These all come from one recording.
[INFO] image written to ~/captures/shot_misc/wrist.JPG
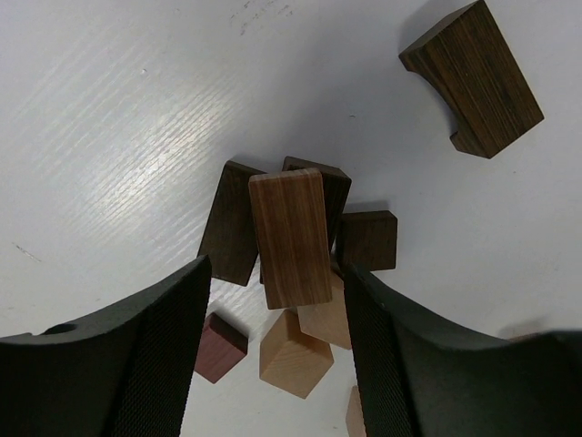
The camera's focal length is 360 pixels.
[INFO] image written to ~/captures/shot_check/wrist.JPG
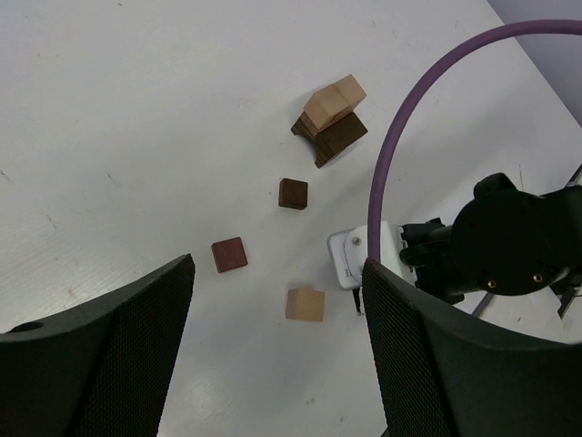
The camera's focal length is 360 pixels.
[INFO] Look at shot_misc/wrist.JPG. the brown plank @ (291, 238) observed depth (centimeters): 15.1
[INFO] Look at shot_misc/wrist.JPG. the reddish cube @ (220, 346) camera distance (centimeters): 20.1
